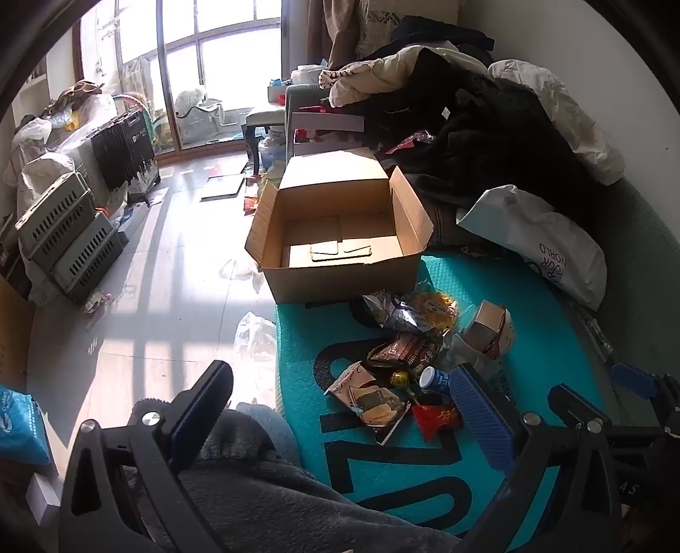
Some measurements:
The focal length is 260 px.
farther from camera: the point at (302, 232) than the point at (337, 467)? Answer yes or no.

Yes

What's the camera depth reading for the point at (519, 326)? (Unit: millimetres) A rough figure will do. Spell it out.

Three hundred ninety-eight millimetres

Estimate the camera's range to the point at (173, 186). (Unit: millimetres) A rough figure will do. Spell it out.

One thousand four hundred sixty-six millimetres

Please report the distance between the lens and the point at (405, 434). (Unit: millimetres) A rough figure will do. Spell it out.

Two hundred ninety-three millimetres

From the camera, how far is the point at (155, 146)? (Unit: millimetres) A rough figure will do. Spell it out.

One thousand eight hundred twenty-two millimetres

dist the point at (500, 248) to the point at (302, 232)? (Unit: millimetres) A rough figure will do. Spell it out.

Four hundred forty-two millimetres

Please report the distance between the lens and the point at (500, 248). (Unit: millimetres) A rough figure will do. Spell it out.

Five hundred one millimetres

